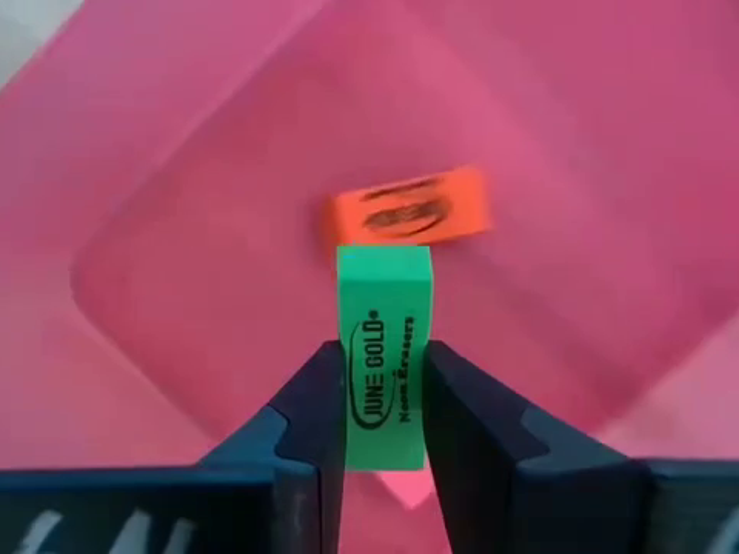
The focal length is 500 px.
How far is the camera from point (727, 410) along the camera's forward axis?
0.590 ft

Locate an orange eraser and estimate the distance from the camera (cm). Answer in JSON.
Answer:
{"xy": [411, 208], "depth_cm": 15.5}

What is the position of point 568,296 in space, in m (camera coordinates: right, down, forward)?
(0.067, 0.006, 0.171)

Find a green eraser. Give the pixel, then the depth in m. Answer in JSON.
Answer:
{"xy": [384, 357], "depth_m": 0.098}

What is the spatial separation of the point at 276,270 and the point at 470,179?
0.223ft

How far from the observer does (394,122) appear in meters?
0.16

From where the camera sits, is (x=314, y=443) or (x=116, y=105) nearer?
(x=314, y=443)

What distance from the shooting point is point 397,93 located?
0.16 metres

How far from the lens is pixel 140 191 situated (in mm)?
157

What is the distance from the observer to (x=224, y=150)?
0.16m

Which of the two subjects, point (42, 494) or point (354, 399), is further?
point (354, 399)

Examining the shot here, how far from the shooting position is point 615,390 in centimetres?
17.6

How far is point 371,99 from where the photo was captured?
0.16 metres

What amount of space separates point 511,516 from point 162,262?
13.5 cm

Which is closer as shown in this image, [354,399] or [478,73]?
[354,399]

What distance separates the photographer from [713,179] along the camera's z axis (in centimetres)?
17.0

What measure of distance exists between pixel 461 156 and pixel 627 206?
0.190 ft

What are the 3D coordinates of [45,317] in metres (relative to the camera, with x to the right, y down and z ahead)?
(-0.109, 0.014, 0.160)

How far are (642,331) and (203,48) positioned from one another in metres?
0.17
